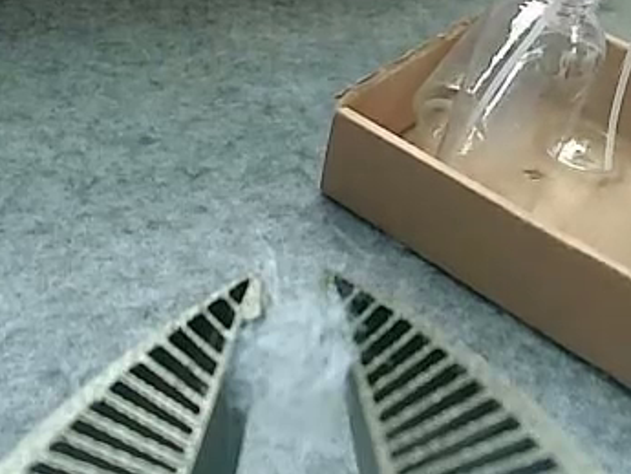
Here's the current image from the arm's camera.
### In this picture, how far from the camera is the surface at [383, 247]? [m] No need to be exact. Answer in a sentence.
In this image, the depth of the surface at [383, 247] is roughly 0.31 m.

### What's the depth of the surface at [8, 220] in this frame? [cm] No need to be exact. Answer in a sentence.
The z-distance from the camera to the surface at [8, 220] is 28 cm.

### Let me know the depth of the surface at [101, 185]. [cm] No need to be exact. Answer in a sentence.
Measured from the camera, the surface at [101, 185] is 31 cm away.

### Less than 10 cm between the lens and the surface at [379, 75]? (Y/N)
N.

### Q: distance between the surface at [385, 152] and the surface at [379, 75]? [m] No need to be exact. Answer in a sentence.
Measured in 3D, the distance from the surface at [385, 152] to the surface at [379, 75] is 0.04 m.

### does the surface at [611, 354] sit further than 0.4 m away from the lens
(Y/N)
N.

